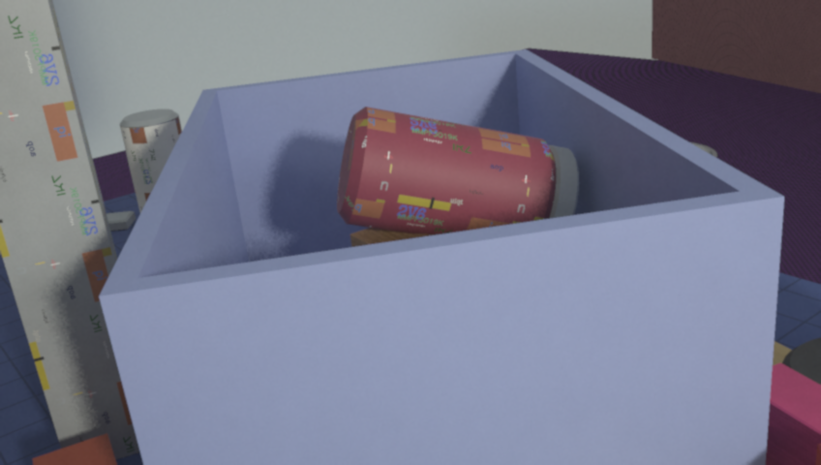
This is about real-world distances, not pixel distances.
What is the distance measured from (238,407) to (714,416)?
0.653 feet

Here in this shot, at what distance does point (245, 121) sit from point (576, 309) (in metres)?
0.397

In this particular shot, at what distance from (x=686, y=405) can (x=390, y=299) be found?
0.138 metres

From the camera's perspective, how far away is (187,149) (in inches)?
18.86

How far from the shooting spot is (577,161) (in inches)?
21.14

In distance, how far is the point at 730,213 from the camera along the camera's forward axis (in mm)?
319

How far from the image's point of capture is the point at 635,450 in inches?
13.93

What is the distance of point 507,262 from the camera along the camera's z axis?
31.4 cm

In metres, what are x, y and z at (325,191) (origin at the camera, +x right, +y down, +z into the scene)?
(-0.070, -0.034, 0.679)

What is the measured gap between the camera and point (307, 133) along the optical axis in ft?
2.165

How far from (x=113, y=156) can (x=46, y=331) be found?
176.46 inches

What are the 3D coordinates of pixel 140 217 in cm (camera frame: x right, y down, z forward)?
(-12.2, -0.7, 37.4)

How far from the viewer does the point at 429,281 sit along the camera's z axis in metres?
0.312

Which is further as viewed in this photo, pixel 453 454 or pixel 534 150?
pixel 534 150

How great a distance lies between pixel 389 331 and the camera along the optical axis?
0.318 metres

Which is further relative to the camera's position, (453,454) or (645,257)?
(453,454)

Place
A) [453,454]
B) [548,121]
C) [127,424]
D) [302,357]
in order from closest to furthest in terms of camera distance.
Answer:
[302,357], [453,454], [127,424], [548,121]

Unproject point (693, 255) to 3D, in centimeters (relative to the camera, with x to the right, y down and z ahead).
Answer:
(11.1, 0.9, 32.4)

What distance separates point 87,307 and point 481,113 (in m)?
0.349

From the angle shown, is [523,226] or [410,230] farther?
[410,230]

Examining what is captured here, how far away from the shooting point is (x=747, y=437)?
1.179 feet

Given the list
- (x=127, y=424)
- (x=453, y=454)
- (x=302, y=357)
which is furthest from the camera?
(x=127, y=424)

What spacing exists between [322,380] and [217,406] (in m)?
0.042
